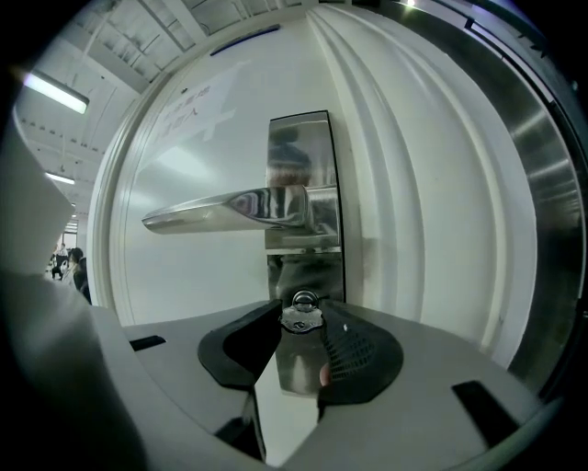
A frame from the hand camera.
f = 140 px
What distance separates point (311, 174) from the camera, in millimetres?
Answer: ~125 mm
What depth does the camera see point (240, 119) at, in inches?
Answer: ~6.5 in
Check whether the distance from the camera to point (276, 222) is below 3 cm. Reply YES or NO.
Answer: NO
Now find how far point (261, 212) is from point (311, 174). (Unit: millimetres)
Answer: ~81 mm
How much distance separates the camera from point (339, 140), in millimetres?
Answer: ~127 mm
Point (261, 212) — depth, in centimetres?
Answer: ~6.6 cm
